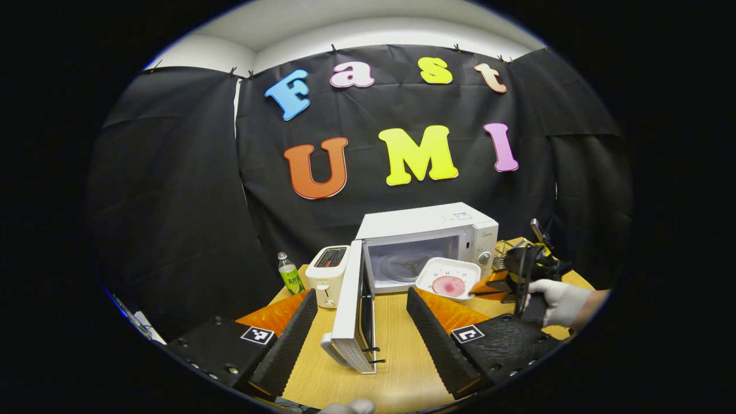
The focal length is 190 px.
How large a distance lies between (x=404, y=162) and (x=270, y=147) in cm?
64.2

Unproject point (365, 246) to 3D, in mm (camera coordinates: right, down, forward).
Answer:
(-6, 116, 470)

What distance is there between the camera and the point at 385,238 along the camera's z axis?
1.536ft

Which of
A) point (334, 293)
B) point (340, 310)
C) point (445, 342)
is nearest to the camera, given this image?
point (445, 342)

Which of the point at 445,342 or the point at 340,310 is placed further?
the point at 340,310

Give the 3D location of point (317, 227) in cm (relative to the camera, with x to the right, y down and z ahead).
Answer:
(-23.3, 10.6, 82.8)

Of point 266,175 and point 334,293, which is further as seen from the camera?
point 266,175

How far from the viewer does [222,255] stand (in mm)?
612

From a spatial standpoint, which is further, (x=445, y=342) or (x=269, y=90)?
(x=269, y=90)

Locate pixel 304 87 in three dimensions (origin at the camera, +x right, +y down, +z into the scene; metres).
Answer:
(-0.319, -0.690, 0.708)

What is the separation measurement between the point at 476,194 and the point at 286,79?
1.188 meters

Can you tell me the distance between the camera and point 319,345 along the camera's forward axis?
332 millimetres

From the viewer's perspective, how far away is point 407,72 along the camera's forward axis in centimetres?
69.5

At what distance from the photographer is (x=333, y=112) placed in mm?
752

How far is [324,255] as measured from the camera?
576 mm

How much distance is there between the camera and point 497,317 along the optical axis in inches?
2.66

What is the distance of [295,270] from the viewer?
527 mm

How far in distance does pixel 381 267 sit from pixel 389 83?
94.7 centimetres

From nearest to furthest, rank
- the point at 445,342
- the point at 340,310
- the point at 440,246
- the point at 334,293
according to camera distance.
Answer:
the point at 445,342
the point at 340,310
the point at 334,293
the point at 440,246

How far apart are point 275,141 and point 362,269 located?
0.770 meters

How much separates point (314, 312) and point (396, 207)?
736 mm

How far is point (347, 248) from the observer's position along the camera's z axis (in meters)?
0.611

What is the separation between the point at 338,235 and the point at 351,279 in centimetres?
55.1
